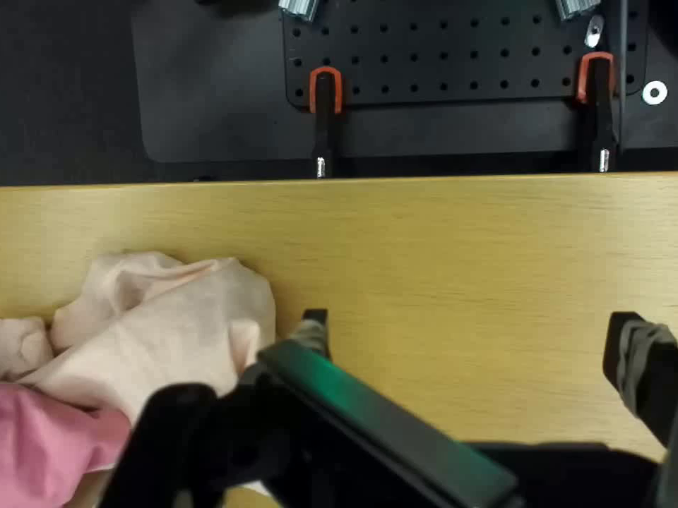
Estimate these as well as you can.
How far away from the viewer does pixel (25,226) sit? No need to be exact.

about 38 cm

Can you tell how far pixel (586,332) is from the camera? No need to be exact.

about 32 cm

Depth estimate for pixel (406,31), please. No need to be exact.

about 40 cm

Out of pixel (235,117) and pixel (601,279), which is closer in?

pixel (601,279)

Depth reading at pixel (13,231)? No need to be exact.

about 38 cm

the camera and pixel (585,193) less than 60 cm apart?

yes

Determine the distance from pixel (585,193) to pixel (235,117). No need to be exact.

about 30 cm

